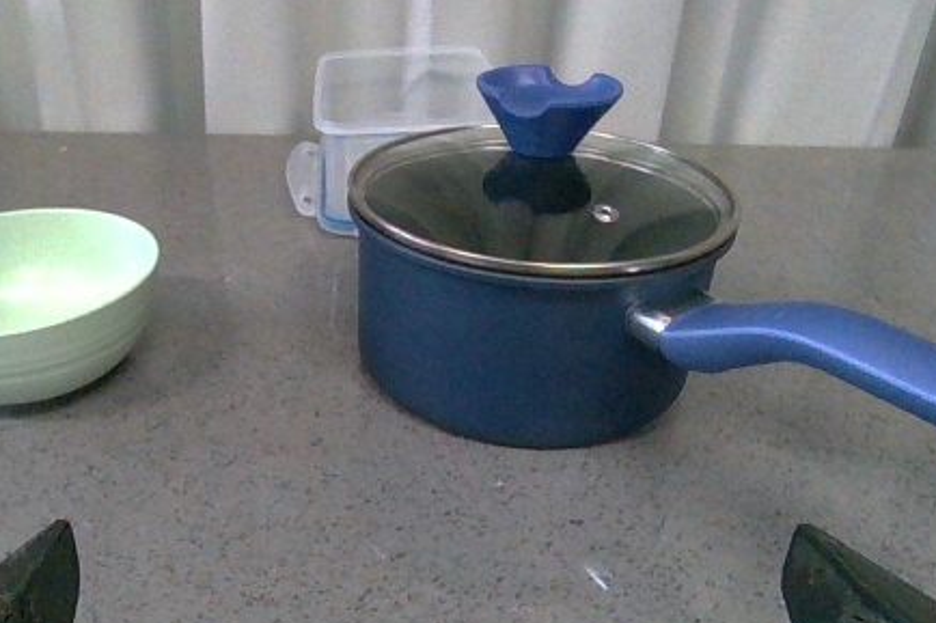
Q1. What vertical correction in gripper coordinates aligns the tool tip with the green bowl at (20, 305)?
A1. down: 13.2 centimeters

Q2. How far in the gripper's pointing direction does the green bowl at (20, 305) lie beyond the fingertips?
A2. 32.2 centimeters

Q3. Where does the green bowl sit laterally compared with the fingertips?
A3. left: 17.7 centimeters

